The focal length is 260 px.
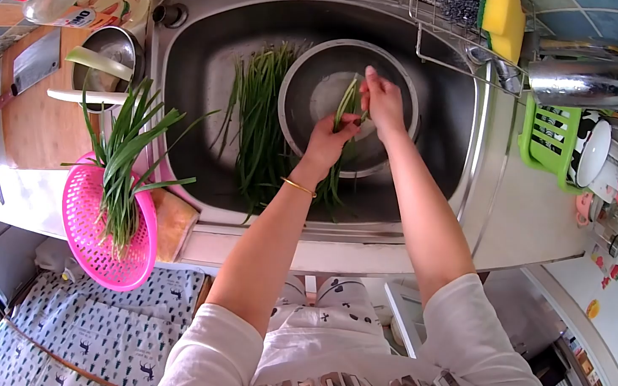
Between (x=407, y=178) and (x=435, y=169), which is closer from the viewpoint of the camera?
(x=407, y=178)

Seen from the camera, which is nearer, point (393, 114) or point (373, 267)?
point (393, 114)

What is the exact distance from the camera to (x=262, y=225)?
1.071 feet

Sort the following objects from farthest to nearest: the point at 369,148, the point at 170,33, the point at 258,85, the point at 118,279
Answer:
the point at 369,148, the point at 258,85, the point at 118,279, the point at 170,33

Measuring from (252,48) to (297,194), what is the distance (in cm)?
32.3

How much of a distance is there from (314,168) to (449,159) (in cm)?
26.7

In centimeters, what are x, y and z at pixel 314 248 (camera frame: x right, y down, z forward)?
(1.1, 9.5, 43.9)

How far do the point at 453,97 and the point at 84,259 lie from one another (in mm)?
743

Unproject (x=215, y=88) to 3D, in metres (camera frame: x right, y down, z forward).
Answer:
(-0.188, -0.216, 0.477)

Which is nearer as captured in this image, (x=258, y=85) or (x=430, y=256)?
(x=430, y=256)

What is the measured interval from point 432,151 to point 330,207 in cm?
24.4

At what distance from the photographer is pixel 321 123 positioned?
1.367 feet

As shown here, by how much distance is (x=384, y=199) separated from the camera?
1.649 ft

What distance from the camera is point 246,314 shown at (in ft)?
0.88

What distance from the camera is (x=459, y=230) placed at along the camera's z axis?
1.012ft

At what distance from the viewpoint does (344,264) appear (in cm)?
45.2

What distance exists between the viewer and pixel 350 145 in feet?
1.71

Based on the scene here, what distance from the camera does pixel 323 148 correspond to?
0.39 meters

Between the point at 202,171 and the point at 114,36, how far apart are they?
1.023 feet

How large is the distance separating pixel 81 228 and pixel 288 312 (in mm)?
474

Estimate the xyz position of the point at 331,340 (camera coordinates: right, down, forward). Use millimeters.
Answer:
(50, 296, 462)

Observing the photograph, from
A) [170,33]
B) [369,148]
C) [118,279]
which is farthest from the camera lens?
[369,148]

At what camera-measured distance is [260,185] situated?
0.50 metres
